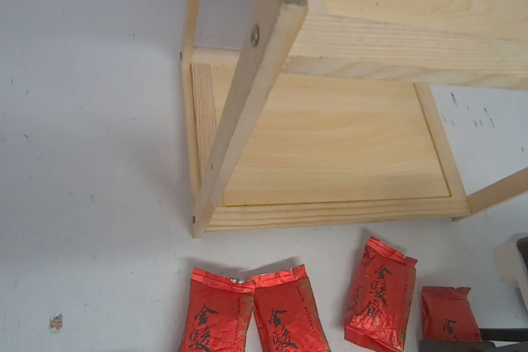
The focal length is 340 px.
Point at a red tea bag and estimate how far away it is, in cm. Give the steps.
Pixel: (383, 286)
Opposite edges: (370, 348), (391, 248)
Size in the image = √((391 − 370)² + (348 − 248)²) = 102 px
Real size ≈ 9.1 cm
Depth = focal length × real size ÷ size in the image = 340 × 9.1 ÷ 102 = 30.3 cm
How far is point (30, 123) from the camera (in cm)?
30.3
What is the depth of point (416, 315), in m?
0.337
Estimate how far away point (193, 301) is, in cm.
26.8
